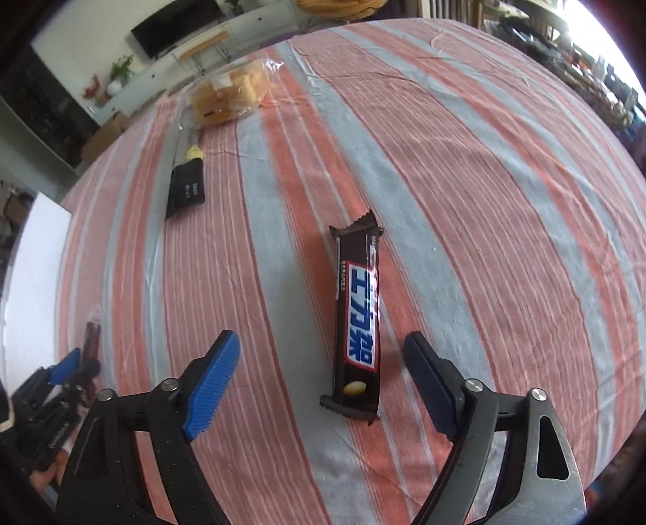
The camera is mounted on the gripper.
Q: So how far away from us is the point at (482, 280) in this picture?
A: I'd say 11.4 centimeters.
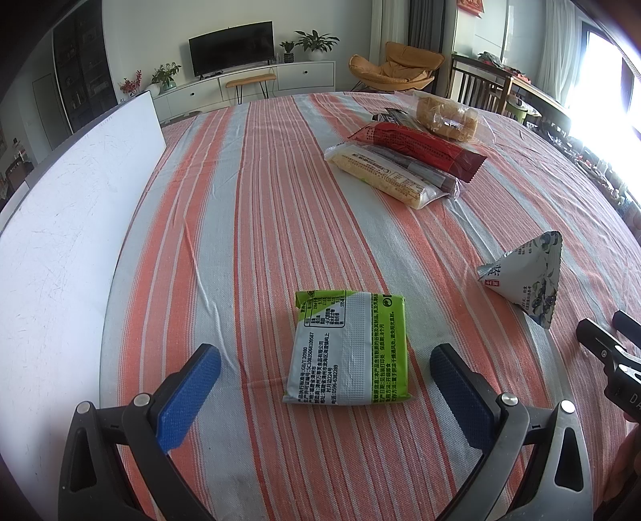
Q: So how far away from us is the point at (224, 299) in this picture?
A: I'd say 12.9 centimeters.
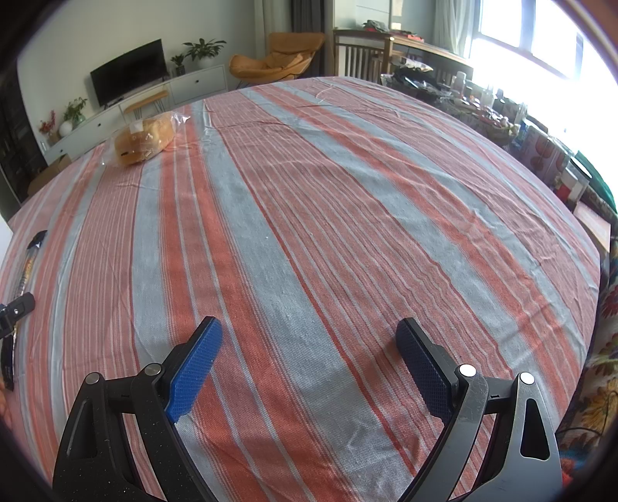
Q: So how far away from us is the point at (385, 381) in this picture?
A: I'd say 9.4 centimeters.
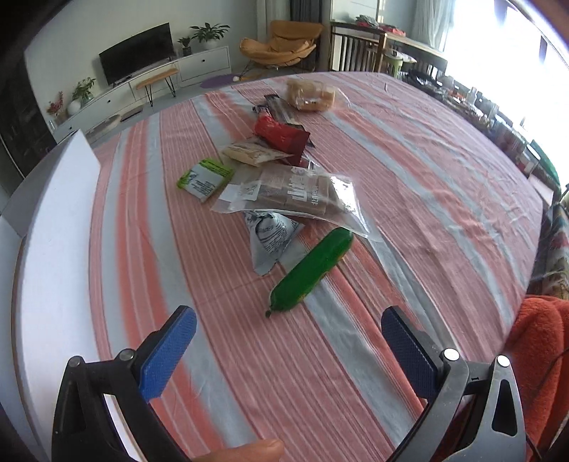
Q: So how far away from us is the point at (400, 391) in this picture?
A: I'd say 13.2 centimeters.
